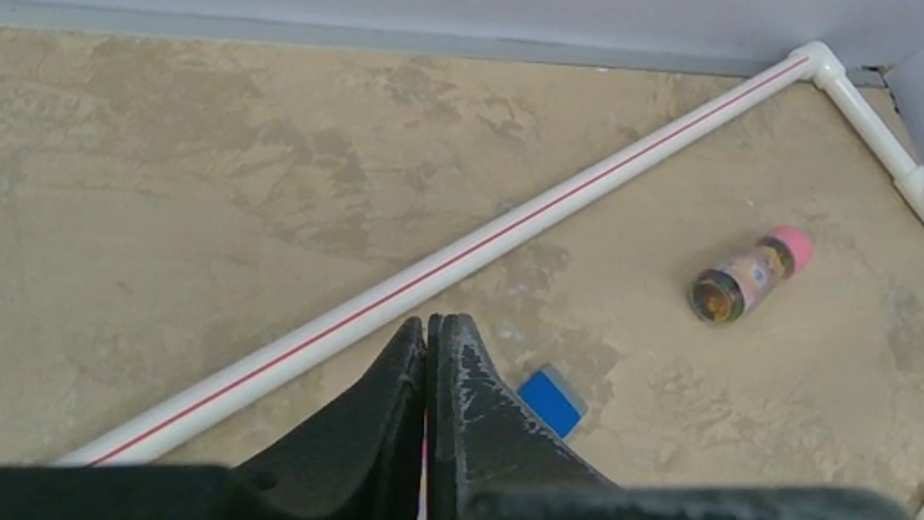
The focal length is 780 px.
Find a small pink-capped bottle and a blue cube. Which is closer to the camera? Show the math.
Small pink-capped bottle: pixel (749, 275), depth ~ 61.3 cm
Blue cube: pixel (551, 398), depth ~ 52.6 cm
Comparison: 52.6 < 61.3
Closer to the camera: blue cube
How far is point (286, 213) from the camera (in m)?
0.522
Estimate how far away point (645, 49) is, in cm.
75.5
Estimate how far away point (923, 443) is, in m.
0.669
